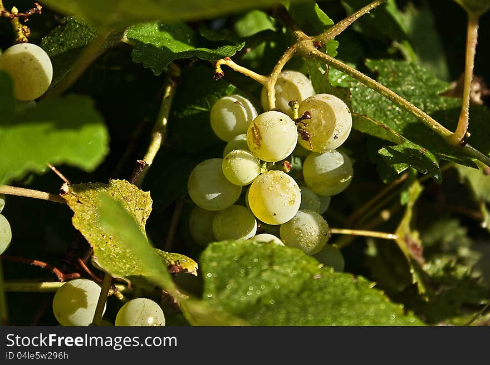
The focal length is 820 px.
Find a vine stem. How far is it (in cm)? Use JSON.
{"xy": [468, 79], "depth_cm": 22.4}
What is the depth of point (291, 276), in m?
0.204
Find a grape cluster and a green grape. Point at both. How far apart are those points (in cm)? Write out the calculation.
Grape cluster: pixel (271, 169), depth: about 23.3 cm
Green grape: pixel (326, 122), depth: about 22.8 cm
Gap across the image: about 2.0 cm
Depth gap = 23.3 - 22.8 = 0.5 cm
Total distance = sqrt(gap across the image^2 + depth gap^2) = sqrt(2.0^2 + 0.5^2) = 2.1 cm
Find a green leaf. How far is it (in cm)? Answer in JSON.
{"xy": [290, 289], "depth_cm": 20.3}
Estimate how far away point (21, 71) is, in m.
0.209
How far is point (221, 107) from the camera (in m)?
0.238
